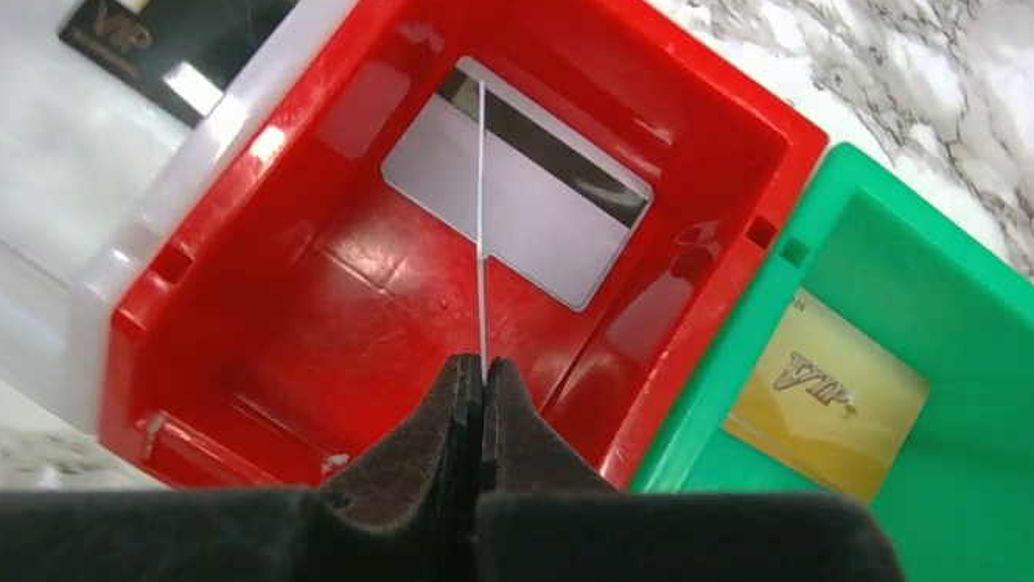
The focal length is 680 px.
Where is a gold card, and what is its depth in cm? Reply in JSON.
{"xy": [824, 413], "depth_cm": 24.9}
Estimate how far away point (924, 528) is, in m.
0.222
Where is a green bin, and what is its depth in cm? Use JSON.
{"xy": [999, 500], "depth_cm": 20.4}
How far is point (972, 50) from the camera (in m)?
0.280
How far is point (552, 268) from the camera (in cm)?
24.1
